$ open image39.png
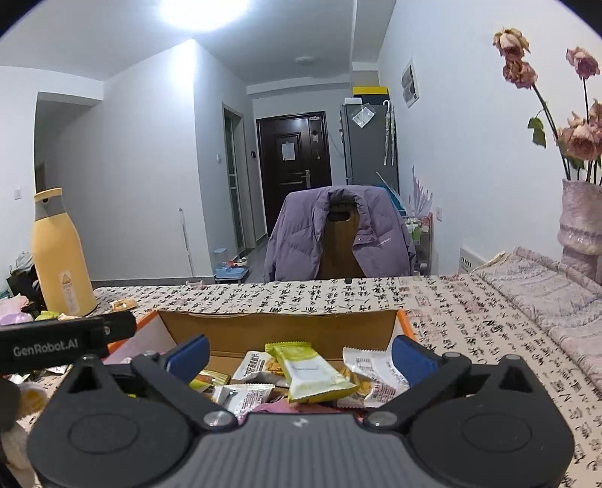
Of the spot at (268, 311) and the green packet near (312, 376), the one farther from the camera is the spot at (268, 311).
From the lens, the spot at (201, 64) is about 7.5 ft away.
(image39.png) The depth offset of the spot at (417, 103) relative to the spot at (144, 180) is -2.8 ft.
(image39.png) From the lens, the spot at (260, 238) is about 15.1 ft away.
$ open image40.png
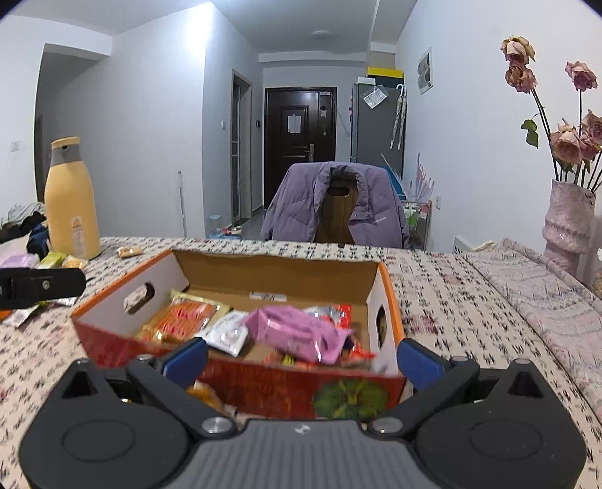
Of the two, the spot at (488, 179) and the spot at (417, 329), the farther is the spot at (488, 179).
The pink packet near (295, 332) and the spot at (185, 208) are 9.4 ft apart.
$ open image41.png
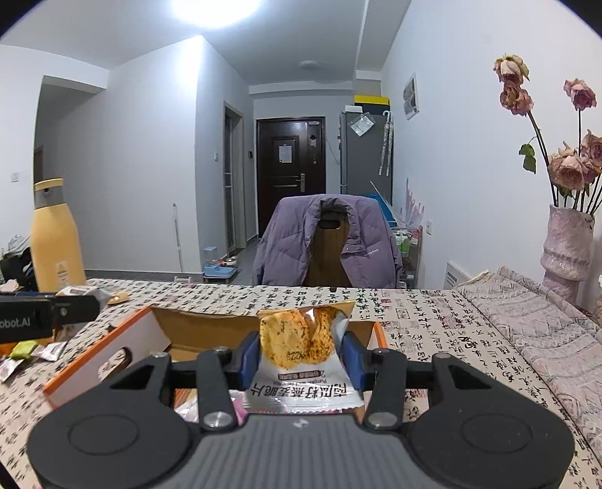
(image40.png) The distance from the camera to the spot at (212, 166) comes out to 9.7 ft.
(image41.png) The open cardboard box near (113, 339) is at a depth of 0.9 ft.
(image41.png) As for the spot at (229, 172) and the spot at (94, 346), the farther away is the spot at (229, 172).
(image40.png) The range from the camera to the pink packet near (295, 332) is 0.7 ft.
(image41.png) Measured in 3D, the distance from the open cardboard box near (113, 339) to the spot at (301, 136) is 15.3 ft.
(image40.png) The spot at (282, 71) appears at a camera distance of 13.7 ft.
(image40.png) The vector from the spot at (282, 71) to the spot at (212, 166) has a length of 8.0 ft.
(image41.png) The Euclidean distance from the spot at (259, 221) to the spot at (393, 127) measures 9.4 ft.
